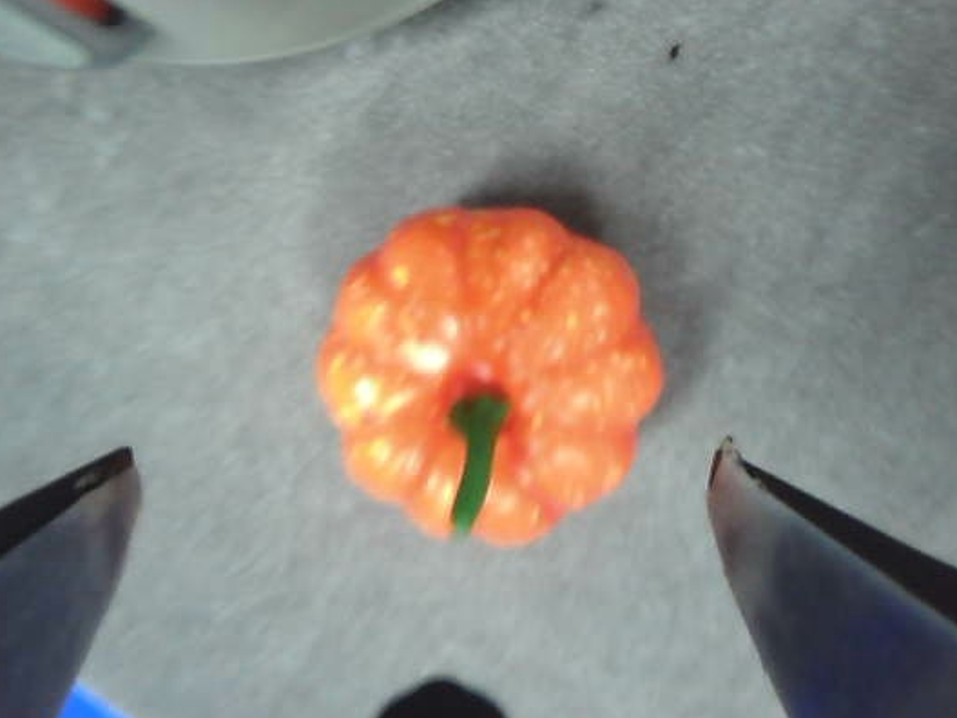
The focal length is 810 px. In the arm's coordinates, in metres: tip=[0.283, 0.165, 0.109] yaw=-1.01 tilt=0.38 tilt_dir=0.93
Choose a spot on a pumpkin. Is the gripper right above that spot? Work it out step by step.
Pumpkin: at (490, 376)
Going straight down, the gripper lands at: (455, 427)
Error right in the image ≈ 0.008 m
Error up in the image ≈ 0.011 m
Image right, in the arm's axes = (cos(yaw), sin(yaw)) = (cos(-1.01), sin(-1.01)) = (0.532, -0.847)
Image up, in the arm's axes = (-sin(yaw), cos(yaw)) = (0.847, 0.532)
Move = error right × image right + error up × image up = 0.008 × (0.532, -0.847) + 0.011 × (0.847, 0.532) = (0.014, -0.001) m
Target = tip + move = (0.283, 0.165) + (0.014, -0.001) = (0.297, 0.164) m
Distance to move = √(0.014² + (-0.001)²) = 0.014 m
Lined up (within 0.02 m)? 0.014 < 0.02, so yes
